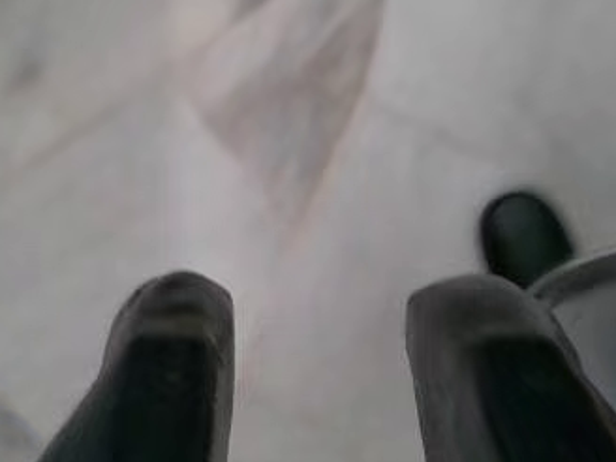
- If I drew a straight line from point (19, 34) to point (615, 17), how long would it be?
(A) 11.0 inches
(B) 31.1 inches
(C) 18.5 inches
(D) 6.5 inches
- C
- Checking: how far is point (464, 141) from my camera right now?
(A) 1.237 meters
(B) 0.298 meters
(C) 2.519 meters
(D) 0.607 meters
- D
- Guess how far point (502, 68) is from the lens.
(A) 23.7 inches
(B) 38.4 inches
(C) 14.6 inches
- A
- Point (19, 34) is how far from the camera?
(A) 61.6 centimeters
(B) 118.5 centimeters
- A
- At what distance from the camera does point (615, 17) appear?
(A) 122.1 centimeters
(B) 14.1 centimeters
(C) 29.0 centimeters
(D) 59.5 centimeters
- D
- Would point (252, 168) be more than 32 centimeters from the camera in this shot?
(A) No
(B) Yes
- B
